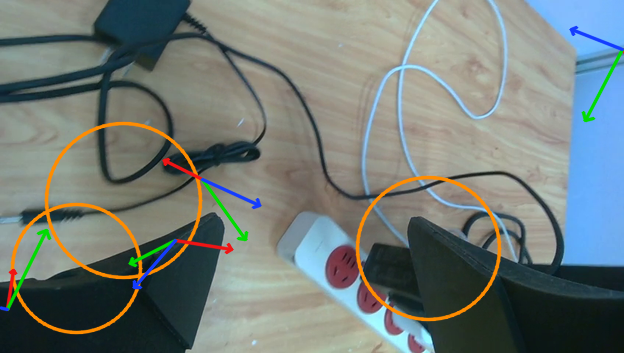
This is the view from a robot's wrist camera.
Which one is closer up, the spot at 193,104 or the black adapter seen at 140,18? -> The closer one is the black adapter seen at 140,18.
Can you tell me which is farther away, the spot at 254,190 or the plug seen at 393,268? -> The spot at 254,190 is further.
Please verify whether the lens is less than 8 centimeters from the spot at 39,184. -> No.
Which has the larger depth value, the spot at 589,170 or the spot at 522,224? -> The more distant is the spot at 589,170.
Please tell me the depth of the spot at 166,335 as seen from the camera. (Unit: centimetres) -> 9.4 centimeters, roughly.
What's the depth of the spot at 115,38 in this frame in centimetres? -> It's about 17.5 centimeters away.
